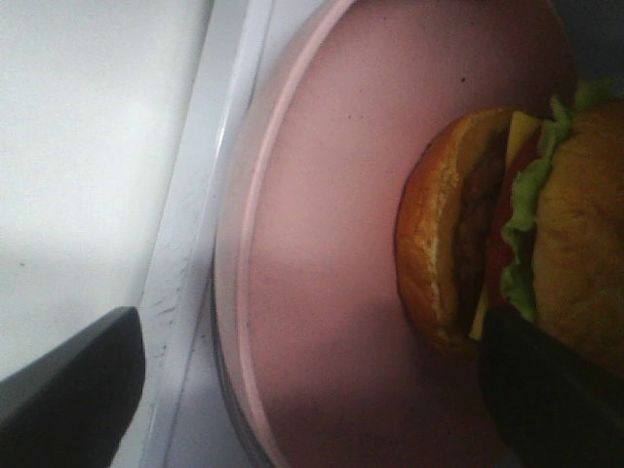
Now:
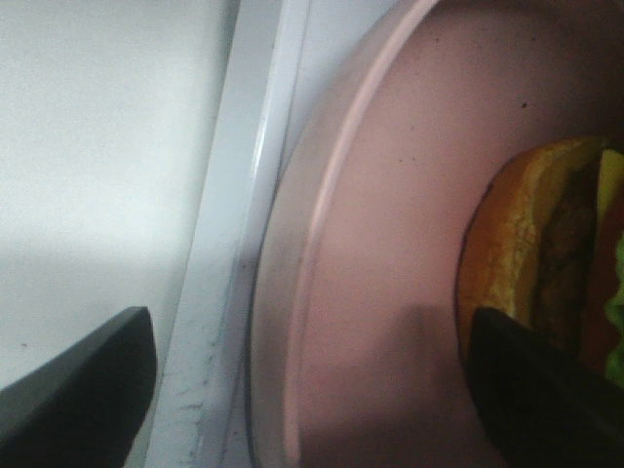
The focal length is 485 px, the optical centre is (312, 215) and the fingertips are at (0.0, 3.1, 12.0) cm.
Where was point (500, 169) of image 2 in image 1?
[438, 133]
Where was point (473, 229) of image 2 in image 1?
[411, 180]
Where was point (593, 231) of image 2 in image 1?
[502, 176]
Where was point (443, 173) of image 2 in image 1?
[388, 132]
